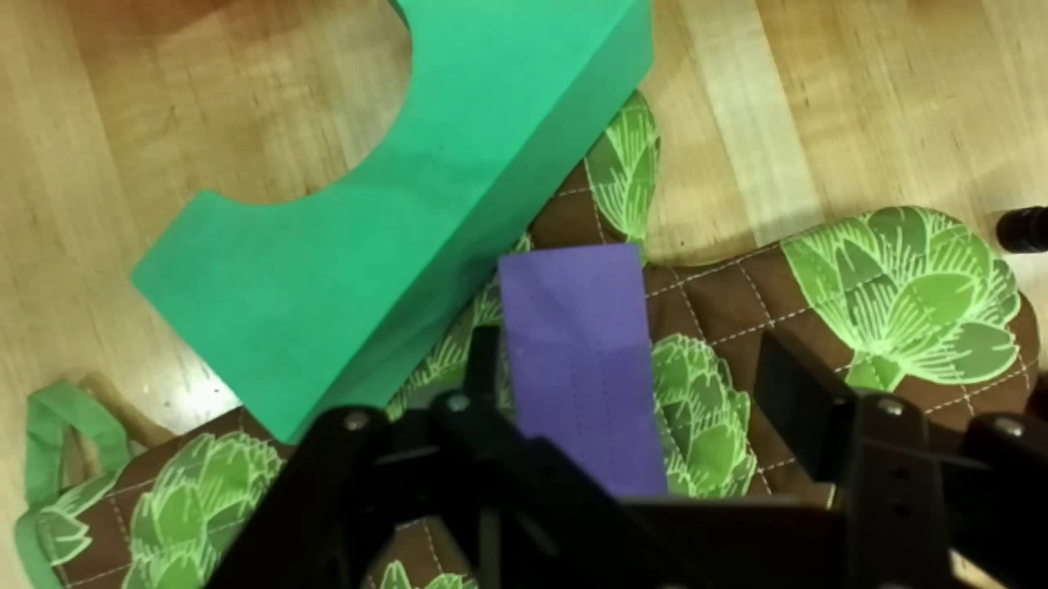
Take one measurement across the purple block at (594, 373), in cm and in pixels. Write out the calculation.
True span ≈ 3.6 cm
Edge pixels: (512, 383), (651, 367)
Span in pixels = sqrt((651 - 512)^2 + (383 - 367)^2) = 140 px
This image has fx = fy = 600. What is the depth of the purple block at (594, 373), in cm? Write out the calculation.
Distance = focal length * true span / span in pixels = 600 * 3.6 / 140 = 15.4 cm
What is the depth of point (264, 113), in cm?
21.7
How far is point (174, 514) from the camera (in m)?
0.190
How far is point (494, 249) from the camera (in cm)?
18.7
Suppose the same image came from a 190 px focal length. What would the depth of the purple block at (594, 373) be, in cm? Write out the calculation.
Distance = focal length * true span / span in pixels = 190 * 3.6 / 140 = 4.9 cm
